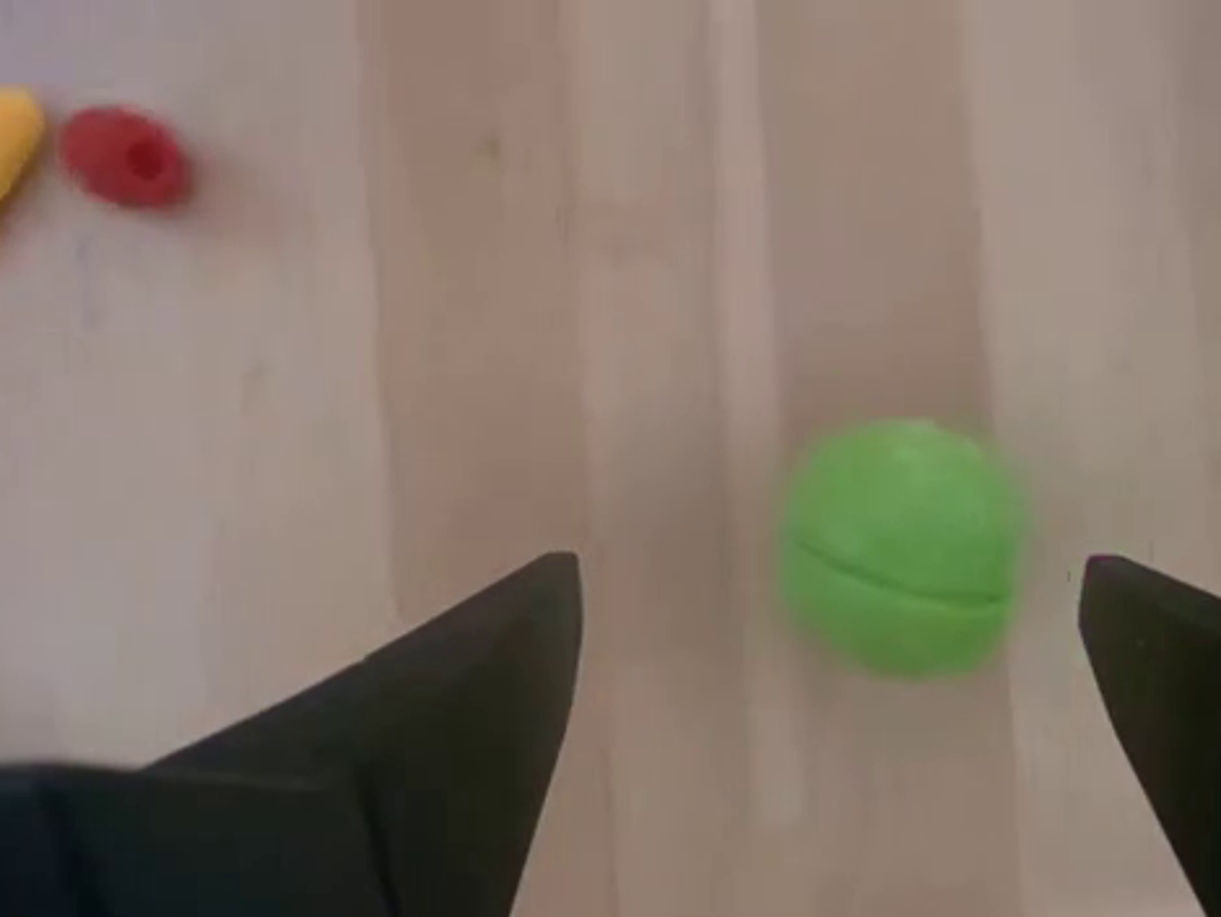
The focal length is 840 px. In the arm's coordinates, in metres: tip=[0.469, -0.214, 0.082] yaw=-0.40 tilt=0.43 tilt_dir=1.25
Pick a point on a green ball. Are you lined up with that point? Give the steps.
Green ball: at (902, 531)
Spot straight below the gripper: (799, 571)
Gap right in the image: about 0.018 m
Gap up in the image: about 0.008 m
Image right, in the arm's axes = (cos(yaw), sin(yaw)) = (cos(-0.40), sin(-0.40)) = (0.921, -0.389)
Image up, in the arm's axes = (-sin(yaw), cos(yaw)) = (0.389, 0.921)
Move = gap right * image right + gap up * image up = 0.018 * (0.921, -0.389) + 0.008 * (0.389, 0.921) = (0.020, 0.000) m
New position = tip + move = (0.469, -0.214) + (0.020, 0.000) = (0.489, -0.214) m
Distance to move = sqrt(0.020^2 + 0.000^2) = 0.02000 m
Lined up (within 0.02 m)? 0.02000 >= 0.02, so no
